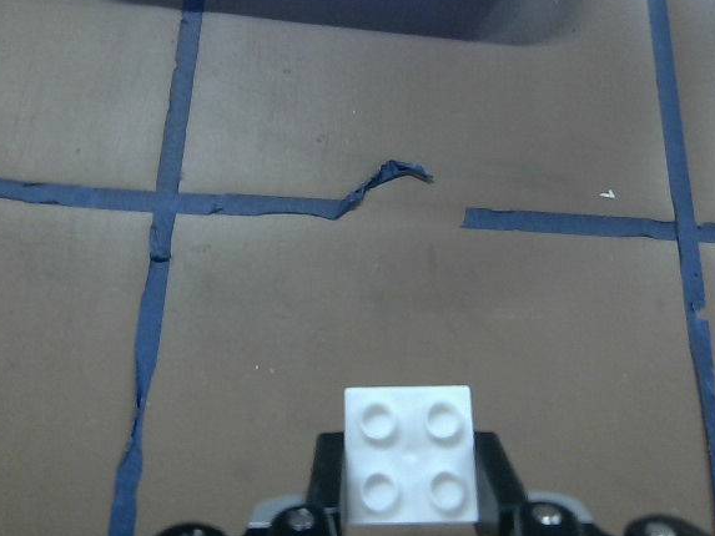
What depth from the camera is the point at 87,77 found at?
0.906 feet

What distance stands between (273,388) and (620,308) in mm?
158

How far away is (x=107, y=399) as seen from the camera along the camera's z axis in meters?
0.24

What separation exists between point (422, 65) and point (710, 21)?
0.16m

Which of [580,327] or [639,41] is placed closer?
[580,327]

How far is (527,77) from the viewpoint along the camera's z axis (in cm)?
28.6

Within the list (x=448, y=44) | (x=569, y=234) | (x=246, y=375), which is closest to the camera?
(x=246, y=375)

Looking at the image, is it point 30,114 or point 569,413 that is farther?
point 30,114

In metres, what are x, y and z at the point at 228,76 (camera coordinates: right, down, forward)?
(-0.062, -0.093, 0.279)

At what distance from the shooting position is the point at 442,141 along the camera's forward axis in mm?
275

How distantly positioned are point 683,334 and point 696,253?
4.0cm

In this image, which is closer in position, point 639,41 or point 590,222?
point 590,222

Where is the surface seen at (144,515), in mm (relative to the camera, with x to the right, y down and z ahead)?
(-84, 97, 229)

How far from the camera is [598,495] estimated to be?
0.780 feet

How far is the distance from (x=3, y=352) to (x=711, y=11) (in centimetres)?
38.4

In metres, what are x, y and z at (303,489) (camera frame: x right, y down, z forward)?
(-0.021, 0.089, 0.234)

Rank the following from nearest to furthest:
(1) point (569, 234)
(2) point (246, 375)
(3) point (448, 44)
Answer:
1. (2) point (246, 375)
2. (1) point (569, 234)
3. (3) point (448, 44)

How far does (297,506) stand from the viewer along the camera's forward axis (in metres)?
0.11

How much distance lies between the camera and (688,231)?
26.9cm

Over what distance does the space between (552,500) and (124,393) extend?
0.599 feet

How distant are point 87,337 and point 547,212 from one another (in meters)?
0.21

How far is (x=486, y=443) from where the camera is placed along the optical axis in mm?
143

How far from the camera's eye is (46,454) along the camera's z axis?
0.23 metres
